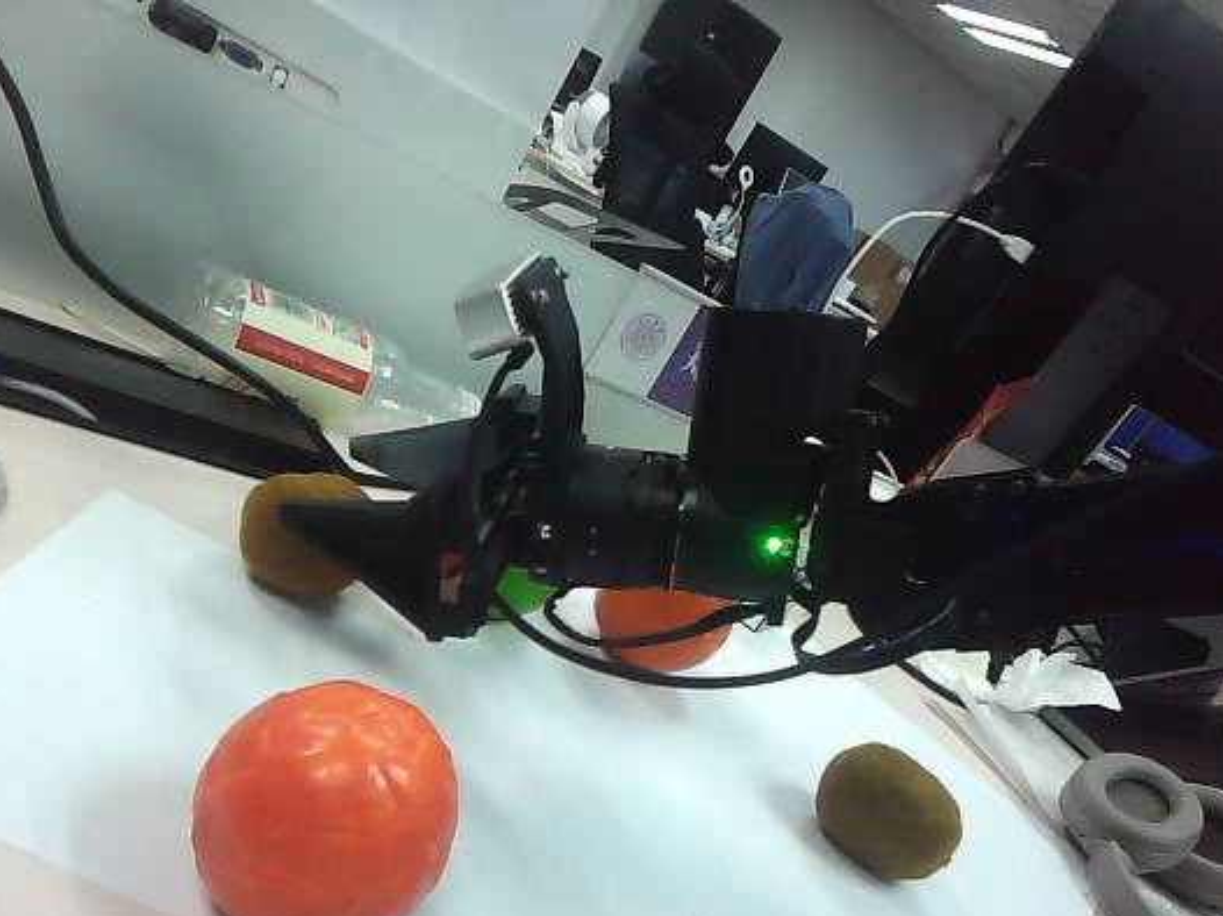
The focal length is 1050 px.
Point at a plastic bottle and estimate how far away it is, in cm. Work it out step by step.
Location: (347, 373)
Edge pixels: (301, 406), (351, 322)
Apparent size = sqrt((351 - 301)**2 + (406 - 322)**2) = 98 px
Physical size ~ 6.2 cm
Depth = focal length * physical size / apparent size = 1050 * 6.2 / 98 = 66.4 cm
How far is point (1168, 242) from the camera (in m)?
1.051
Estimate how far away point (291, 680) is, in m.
0.427
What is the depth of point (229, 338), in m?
0.601
